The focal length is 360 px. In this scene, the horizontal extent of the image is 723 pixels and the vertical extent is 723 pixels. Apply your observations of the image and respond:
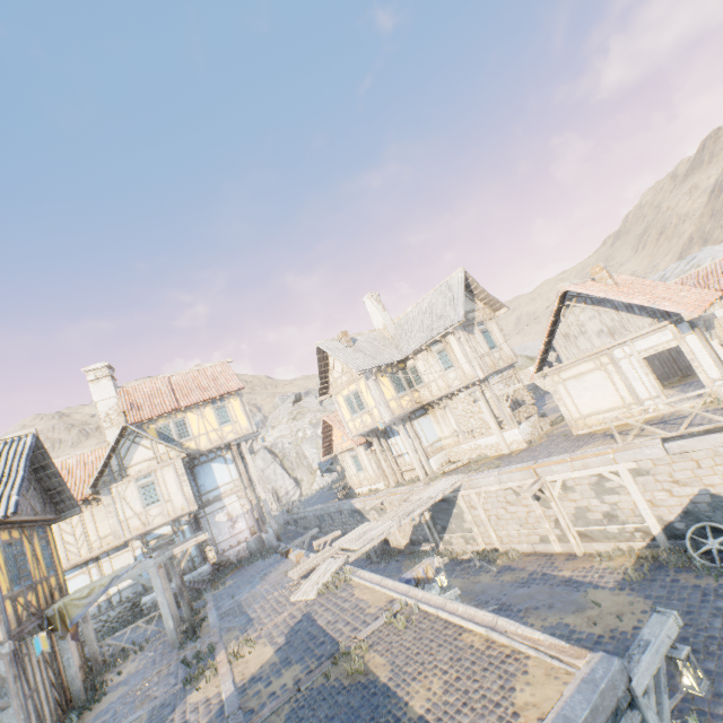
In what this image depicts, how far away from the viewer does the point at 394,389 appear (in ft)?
69.2

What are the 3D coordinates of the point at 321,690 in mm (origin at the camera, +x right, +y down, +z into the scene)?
(-756, 6209, 6816)

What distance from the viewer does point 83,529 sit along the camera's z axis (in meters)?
19.5

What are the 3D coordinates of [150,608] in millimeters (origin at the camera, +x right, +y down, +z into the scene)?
(-10736, 12579, 18422)

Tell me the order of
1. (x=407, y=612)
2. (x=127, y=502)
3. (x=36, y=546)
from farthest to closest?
(x=127, y=502) > (x=36, y=546) > (x=407, y=612)

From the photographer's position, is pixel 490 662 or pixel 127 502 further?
pixel 127 502

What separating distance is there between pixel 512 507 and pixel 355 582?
7.83 m

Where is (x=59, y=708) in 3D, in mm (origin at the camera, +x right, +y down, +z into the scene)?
(-8810, 10127, 10539)

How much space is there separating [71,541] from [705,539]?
27263 millimetres

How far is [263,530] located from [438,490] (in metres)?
12.3

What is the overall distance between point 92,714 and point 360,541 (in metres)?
9.00

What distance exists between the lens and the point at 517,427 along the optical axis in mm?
18328

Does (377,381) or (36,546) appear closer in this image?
(36,546)

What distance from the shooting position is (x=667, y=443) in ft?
35.3

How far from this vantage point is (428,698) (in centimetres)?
551

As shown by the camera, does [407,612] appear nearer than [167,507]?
Yes

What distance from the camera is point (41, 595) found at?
11656 millimetres

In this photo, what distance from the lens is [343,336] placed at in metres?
22.3

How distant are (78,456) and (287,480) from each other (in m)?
37.7

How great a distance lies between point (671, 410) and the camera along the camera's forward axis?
44.0 ft

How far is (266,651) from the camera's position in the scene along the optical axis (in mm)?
9273

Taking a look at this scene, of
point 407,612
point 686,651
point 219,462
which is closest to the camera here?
point 686,651

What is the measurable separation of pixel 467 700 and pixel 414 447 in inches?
665
